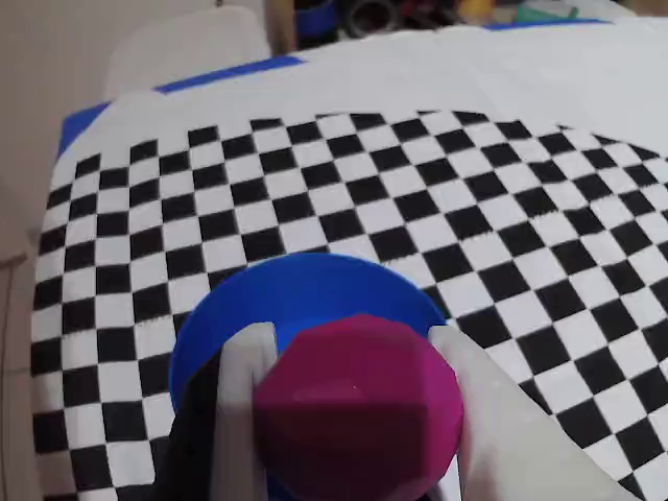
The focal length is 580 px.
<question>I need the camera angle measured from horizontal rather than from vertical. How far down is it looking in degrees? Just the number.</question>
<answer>48</answer>
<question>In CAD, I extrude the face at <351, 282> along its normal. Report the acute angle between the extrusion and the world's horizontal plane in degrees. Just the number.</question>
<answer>4</answer>
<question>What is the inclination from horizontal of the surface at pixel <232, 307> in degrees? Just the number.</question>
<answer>85</answer>
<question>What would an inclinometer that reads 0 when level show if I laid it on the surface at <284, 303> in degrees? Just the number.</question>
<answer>82</answer>
